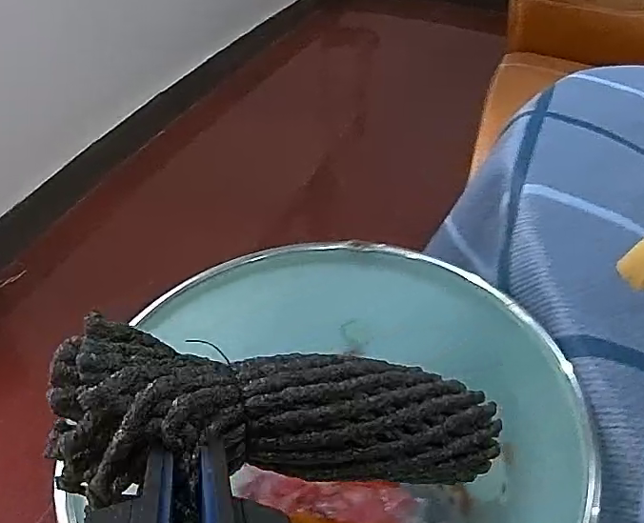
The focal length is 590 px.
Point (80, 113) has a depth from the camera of 131.6 cm.
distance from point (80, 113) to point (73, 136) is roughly 6.0 cm
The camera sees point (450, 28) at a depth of 232.1 cm.
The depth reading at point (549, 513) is 22.1 cm.
